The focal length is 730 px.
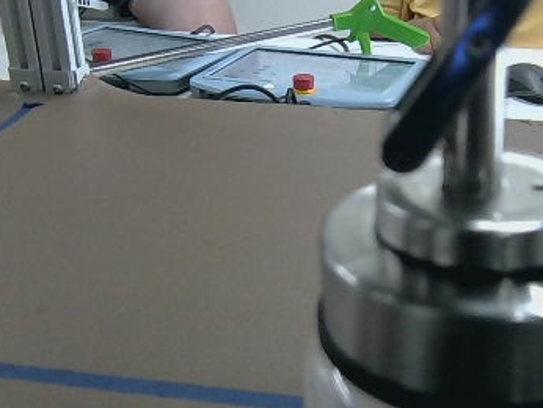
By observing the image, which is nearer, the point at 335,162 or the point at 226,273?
the point at 226,273

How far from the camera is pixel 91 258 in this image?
0.44 meters

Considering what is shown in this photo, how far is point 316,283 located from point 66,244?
15.7cm

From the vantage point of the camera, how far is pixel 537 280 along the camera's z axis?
17.0 centimetres

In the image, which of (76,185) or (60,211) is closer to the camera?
(60,211)

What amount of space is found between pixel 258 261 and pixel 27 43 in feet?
1.24

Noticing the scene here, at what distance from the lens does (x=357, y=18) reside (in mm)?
1080

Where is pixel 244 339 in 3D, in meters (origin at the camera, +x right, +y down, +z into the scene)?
(-0.013, 0.067, 0.360)

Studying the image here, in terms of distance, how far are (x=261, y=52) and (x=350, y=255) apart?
981mm

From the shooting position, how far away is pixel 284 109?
2.205ft

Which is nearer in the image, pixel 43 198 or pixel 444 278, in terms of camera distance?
pixel 444 278

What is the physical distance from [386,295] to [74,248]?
31.1 centimetres

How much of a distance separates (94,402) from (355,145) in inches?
13.03

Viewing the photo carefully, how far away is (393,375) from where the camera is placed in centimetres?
17.9

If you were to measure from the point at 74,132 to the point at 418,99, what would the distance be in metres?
0.50

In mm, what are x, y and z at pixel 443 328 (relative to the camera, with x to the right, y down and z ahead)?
(40, 29, 167)

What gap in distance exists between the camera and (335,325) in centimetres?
19.5

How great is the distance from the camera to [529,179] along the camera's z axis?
0.19 meters

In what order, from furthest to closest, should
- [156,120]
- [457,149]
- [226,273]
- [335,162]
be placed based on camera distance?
1. [156,120]
2. [335,162]
3. [226,273]
4. [457,149]

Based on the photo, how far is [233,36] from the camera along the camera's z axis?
1059 millimetres

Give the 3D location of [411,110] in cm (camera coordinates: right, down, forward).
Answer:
(3.2, -2.1, 16.5)

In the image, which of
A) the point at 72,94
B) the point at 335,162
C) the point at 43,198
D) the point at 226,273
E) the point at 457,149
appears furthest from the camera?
the point at 72,94

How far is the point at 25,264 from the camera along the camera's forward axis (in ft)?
1.42
